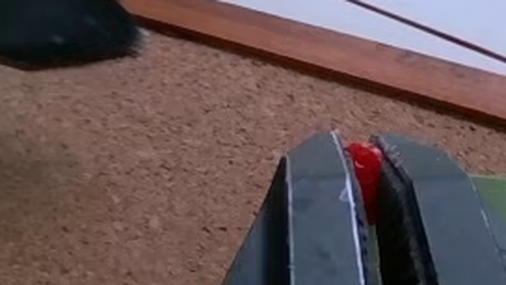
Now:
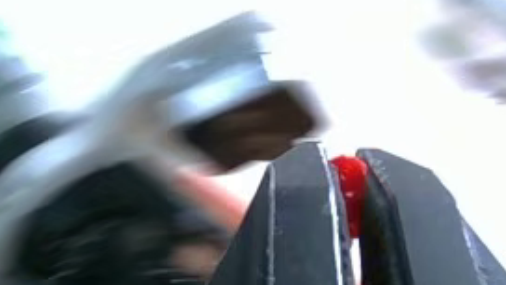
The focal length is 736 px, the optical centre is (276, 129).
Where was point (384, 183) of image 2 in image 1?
on the gripper
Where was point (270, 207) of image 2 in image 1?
on the gripper
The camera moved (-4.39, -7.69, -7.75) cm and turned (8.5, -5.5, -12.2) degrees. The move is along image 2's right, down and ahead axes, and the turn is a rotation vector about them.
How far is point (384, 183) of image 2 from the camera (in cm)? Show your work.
Match in image 1: it moves with the camera, so can't triangulate
Depth: about 8.3 cm
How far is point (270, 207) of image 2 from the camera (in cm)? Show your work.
Match in image 1: it moves with the camera, so can't triangulate
Depth: about 7.8 cm
